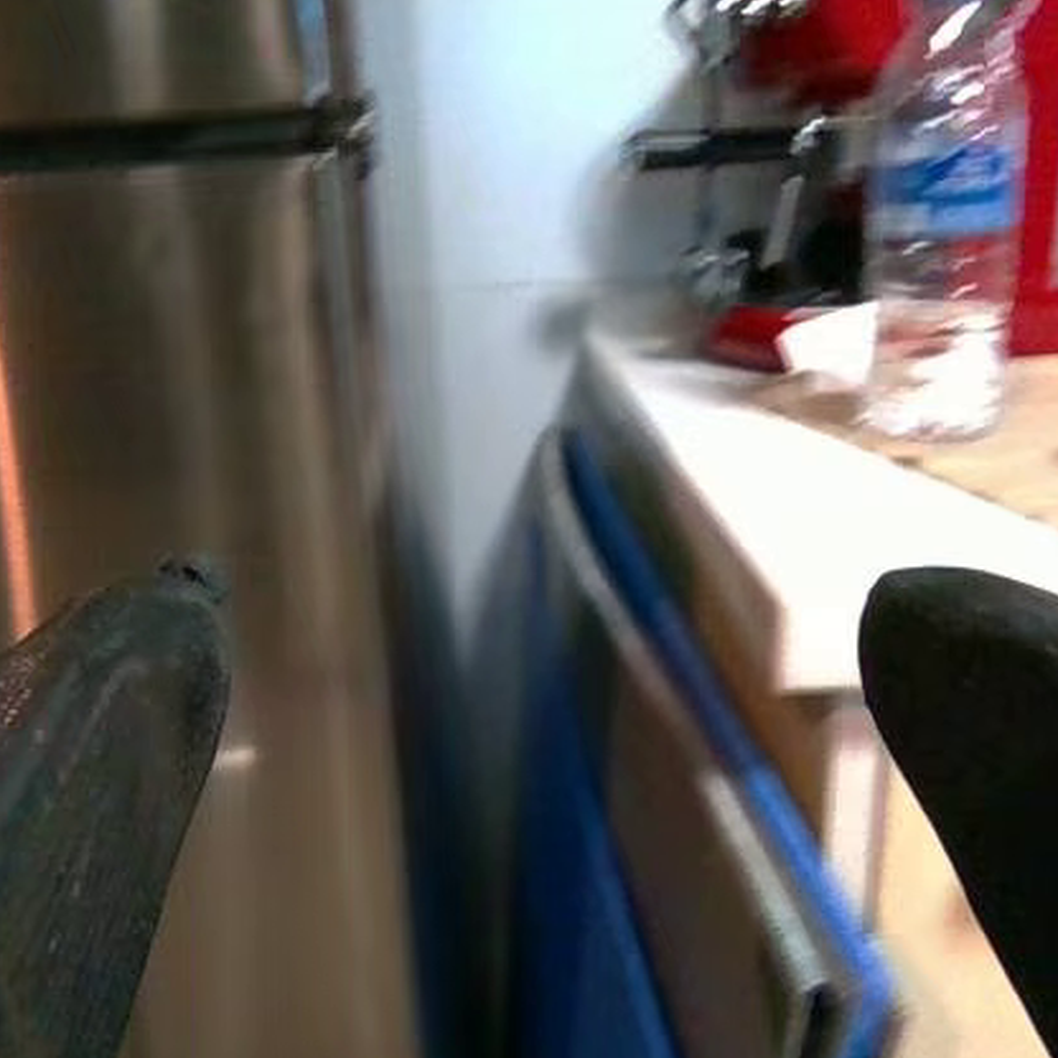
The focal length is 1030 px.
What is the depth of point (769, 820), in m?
0.357
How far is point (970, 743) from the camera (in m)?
0.085
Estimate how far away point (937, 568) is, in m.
0.096
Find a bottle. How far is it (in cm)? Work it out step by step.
Location: (949, 156)
Endpoints: (870, 184), (1022, 197)
Span in pixels = √((1022 - 870)² + (197 - 184)²) = 153 px
Real span ≈ 6.6 cm
Distance = focal length · real span / span in pixels = 1030 · 6.6 / 153 = 44.4 cm
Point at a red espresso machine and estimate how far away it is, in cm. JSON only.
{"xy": [797, 16], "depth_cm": 62.6}
